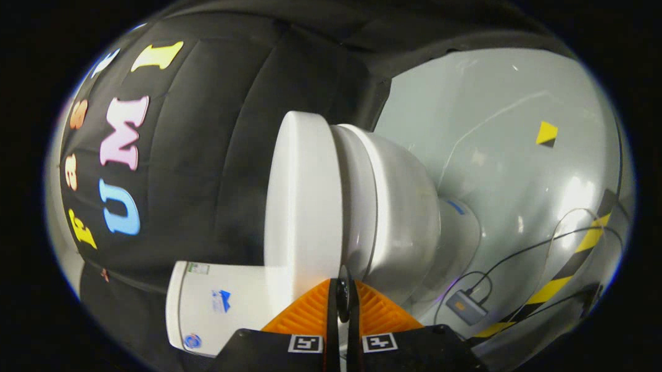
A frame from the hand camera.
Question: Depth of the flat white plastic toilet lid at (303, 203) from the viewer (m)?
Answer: It's 0.123 m away.

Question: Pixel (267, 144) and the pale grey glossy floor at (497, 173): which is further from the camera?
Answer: Pixel (267, 144) lies farther out.

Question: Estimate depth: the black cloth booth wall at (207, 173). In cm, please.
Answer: I'd say 71.2 cm.

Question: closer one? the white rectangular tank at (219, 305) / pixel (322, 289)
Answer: That would be pixel (322, 289).

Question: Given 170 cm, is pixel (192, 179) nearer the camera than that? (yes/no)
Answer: Yes

